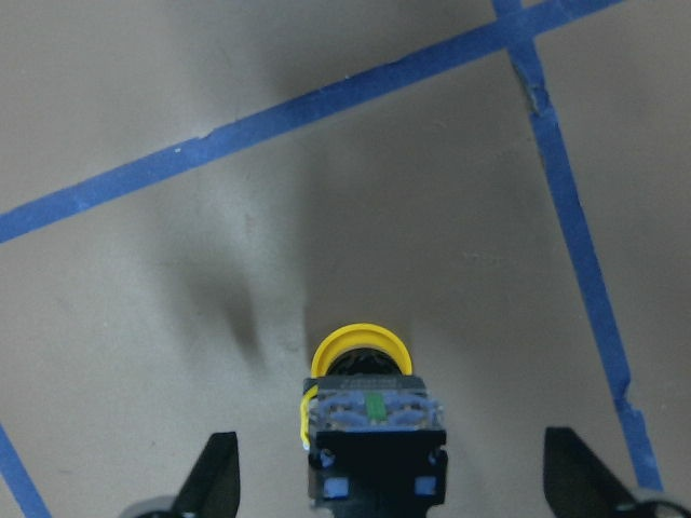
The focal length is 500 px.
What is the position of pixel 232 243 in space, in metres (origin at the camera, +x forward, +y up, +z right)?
(0.189, 0.007, -0.044)

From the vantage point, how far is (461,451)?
20.8 centimetres

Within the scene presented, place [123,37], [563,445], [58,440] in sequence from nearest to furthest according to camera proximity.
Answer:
[563,445] → [123,37] → [58,440]

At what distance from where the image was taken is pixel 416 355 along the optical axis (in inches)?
7.86

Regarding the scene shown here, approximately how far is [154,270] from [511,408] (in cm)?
15.2

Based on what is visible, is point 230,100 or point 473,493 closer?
point 230,100

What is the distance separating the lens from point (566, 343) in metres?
0.20

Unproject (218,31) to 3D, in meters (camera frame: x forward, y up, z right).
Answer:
(0.176, 0.081, -0.046)

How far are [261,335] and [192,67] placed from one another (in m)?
0.10

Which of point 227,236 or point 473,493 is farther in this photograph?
point 473,493

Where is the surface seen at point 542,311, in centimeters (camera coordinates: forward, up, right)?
(19.9, -2.0, 7.7)

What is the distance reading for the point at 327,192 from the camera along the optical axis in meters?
0.19

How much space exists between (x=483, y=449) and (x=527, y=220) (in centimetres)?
9.6

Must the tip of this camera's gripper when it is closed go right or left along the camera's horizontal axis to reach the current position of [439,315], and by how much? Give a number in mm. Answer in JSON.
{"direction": "right", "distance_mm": 24}

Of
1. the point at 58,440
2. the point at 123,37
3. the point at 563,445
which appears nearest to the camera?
the point at 563,445

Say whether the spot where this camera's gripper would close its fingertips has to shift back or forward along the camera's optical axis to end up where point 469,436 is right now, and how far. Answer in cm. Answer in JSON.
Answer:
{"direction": "forward", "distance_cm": 4.6}

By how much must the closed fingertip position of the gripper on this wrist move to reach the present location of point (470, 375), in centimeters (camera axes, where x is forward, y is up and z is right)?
(4.2, 1.1, 3.7)

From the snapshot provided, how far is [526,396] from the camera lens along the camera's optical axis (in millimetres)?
205

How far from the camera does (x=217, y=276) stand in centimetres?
19.1

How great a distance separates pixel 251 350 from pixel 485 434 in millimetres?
102

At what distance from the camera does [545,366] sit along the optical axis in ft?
0.67

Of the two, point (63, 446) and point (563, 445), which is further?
point (63, 446)

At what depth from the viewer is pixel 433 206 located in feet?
0.62

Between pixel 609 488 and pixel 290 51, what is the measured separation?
16.2 cm

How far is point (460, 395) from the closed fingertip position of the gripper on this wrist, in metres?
0.05

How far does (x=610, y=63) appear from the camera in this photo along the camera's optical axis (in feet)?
0.60

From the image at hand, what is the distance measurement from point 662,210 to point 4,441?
0.28 m
